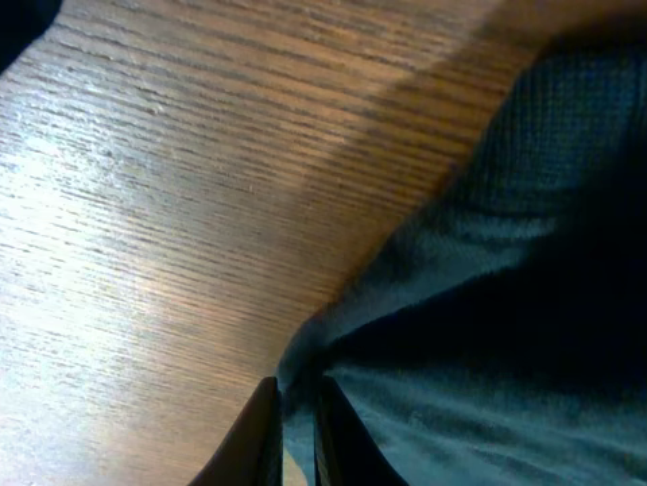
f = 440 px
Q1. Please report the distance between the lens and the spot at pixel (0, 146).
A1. Depth: 3.2 in.

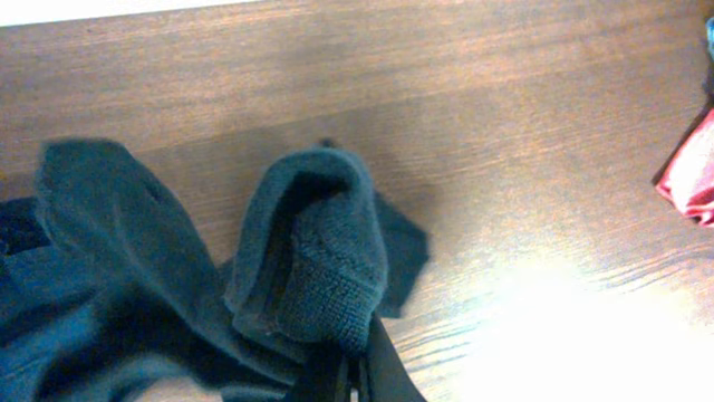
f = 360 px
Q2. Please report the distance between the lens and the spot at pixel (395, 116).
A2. Depth: 15.4 in.

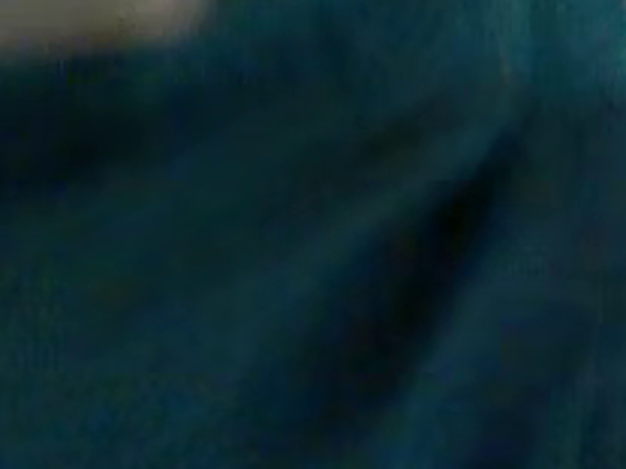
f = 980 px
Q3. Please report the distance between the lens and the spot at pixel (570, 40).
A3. Depth: 10.9 in.

